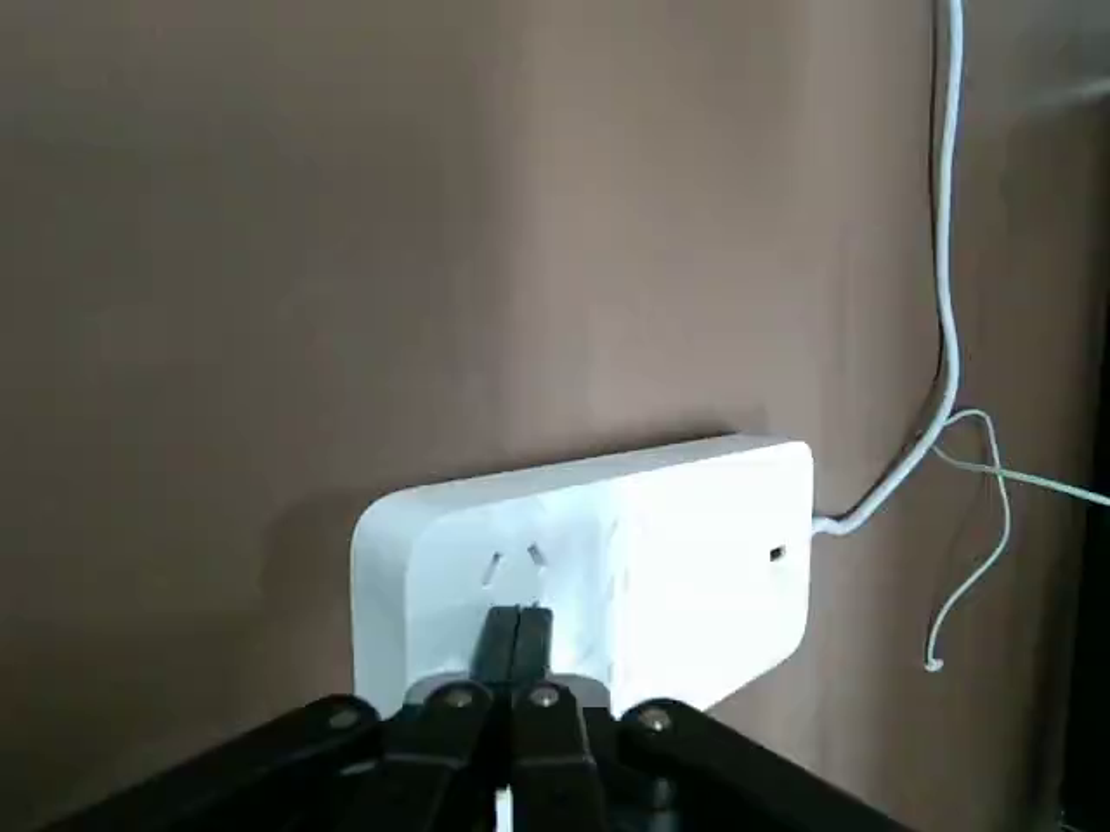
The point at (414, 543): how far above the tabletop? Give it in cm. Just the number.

2.3

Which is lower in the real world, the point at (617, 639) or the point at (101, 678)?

point at (101, 678)

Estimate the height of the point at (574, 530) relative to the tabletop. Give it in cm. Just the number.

2.6

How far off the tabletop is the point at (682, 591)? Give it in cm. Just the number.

2.7

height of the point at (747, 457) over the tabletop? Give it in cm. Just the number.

2.6

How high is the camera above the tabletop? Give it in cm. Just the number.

14.6

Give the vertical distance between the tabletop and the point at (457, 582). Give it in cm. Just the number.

2.5

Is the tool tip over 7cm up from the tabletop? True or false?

false

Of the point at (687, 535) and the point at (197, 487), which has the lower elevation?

point at (197, 487)

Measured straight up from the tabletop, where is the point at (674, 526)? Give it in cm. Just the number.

2.7

